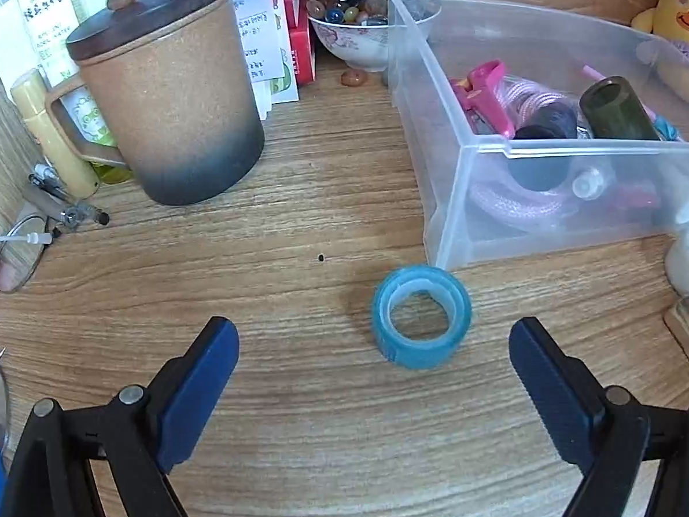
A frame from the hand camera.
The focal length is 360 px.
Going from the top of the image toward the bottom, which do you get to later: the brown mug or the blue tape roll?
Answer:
the blue tape roll
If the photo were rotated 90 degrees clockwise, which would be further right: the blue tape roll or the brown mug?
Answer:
the brown mug
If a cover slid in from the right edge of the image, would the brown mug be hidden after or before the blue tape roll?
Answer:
after
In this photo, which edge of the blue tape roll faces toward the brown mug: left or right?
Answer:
left
